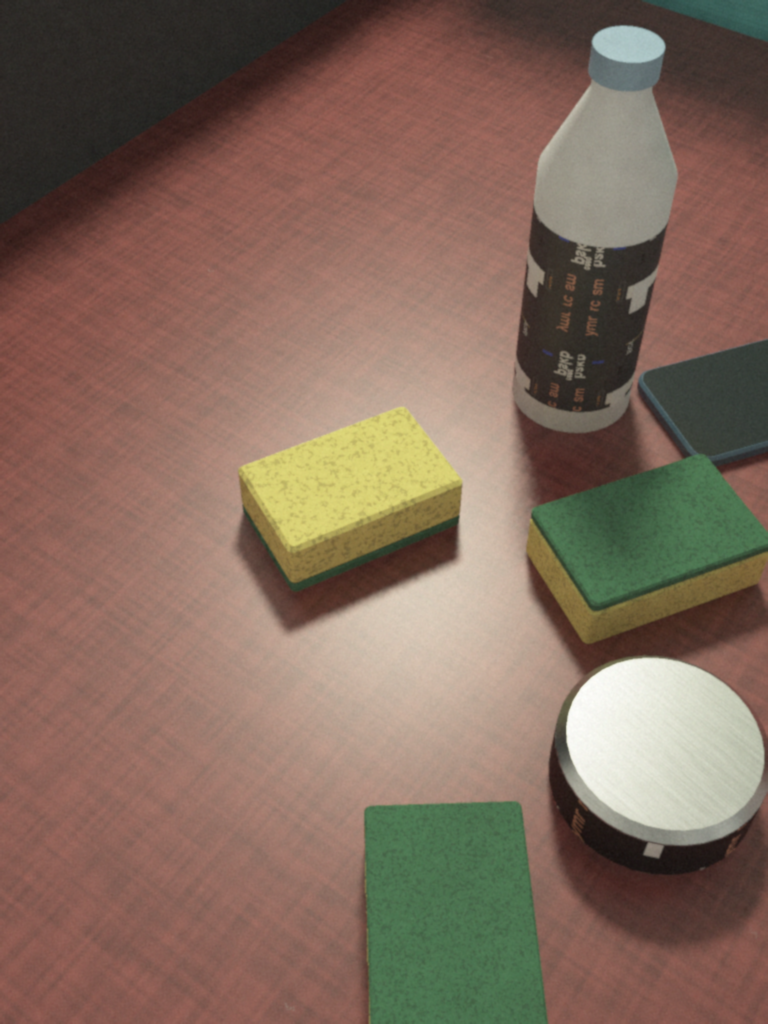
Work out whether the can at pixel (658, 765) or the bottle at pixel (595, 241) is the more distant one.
The bottle, by depth.
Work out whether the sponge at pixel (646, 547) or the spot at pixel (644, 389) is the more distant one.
The spot at pixel (644, 389), by depth.
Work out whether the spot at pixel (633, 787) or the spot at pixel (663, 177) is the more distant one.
The spot at pixel (663, 177), by depth.
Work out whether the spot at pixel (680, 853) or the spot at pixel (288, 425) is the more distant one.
The spot at pixel (288, 425), by depth.
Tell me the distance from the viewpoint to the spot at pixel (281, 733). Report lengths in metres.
It's roughly 0.524m from the lens.
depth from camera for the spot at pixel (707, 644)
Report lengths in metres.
Somewhere near 0.555m.
